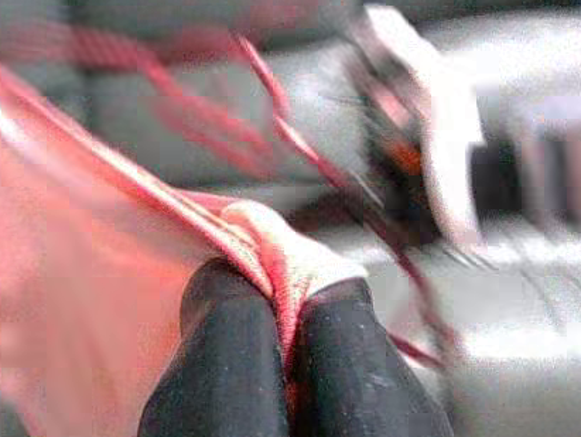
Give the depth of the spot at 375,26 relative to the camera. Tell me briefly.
Depth: 26.6 cm.
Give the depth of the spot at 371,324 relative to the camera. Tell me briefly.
Depth: 7.1 cm.
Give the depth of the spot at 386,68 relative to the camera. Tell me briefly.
Depth: 25.6 cm.
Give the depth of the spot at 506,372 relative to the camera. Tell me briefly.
Depth: 69.4 cm.
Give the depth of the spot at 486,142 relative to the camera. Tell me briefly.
Depth: 24.3 cm.
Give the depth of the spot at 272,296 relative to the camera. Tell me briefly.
Depth: 7.7 cm.
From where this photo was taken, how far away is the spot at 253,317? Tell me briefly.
Somewhere near 6.9 cm.
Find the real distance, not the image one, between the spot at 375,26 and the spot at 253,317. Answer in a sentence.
That's roughly 22.4 cm.
